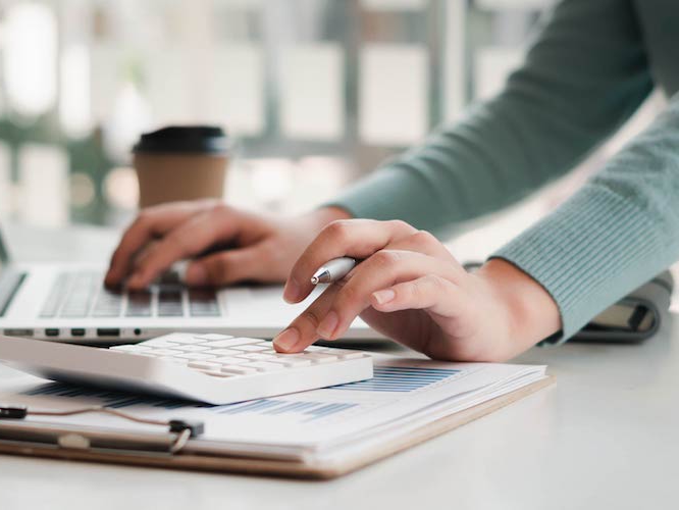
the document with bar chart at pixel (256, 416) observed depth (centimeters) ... 70.0
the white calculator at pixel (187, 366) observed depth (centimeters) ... 71.7
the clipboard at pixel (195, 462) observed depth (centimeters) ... 66.4
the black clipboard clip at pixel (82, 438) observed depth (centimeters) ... 67.8
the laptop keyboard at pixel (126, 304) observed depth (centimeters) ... 104.9
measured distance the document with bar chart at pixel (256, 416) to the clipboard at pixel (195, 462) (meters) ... 0.046
